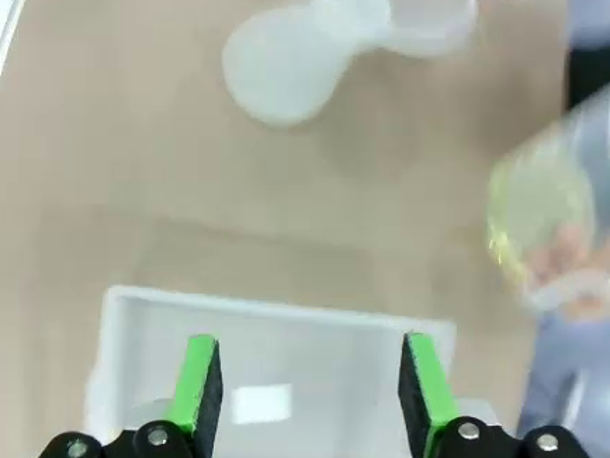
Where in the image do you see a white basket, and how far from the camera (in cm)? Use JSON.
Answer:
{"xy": [288, 305], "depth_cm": 45.5}

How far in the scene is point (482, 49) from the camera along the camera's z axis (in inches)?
20.36

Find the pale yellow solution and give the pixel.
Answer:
[527,219]

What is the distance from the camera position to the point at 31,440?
1.246ft

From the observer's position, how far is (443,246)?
508 mm

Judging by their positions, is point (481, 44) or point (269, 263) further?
point (481, 44)

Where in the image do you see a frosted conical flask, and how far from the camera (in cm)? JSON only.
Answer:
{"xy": [288, 66], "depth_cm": 44.4}

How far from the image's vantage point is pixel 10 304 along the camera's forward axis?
374 mm

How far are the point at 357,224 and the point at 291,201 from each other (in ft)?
0.22

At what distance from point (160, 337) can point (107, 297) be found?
0.190 feet

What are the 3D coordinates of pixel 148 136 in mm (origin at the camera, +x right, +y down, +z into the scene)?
(-131, -77, 407)

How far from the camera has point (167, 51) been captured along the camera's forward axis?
408 mm

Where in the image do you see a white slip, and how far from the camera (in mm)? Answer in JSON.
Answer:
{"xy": [260, 403], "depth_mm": 448}

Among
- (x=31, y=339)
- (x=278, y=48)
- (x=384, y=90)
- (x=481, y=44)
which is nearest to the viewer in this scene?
(x=31, y=339)

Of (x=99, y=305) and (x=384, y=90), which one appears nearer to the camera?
(x=99, y=305)

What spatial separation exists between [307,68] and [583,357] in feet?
5.79

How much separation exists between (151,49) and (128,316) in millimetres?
229

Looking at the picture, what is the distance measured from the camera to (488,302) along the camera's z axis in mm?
532

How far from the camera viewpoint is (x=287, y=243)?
0.45 meters

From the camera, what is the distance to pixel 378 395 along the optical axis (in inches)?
19.26

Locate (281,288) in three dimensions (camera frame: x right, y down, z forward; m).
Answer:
(-0.021, 0.053, 0.452)
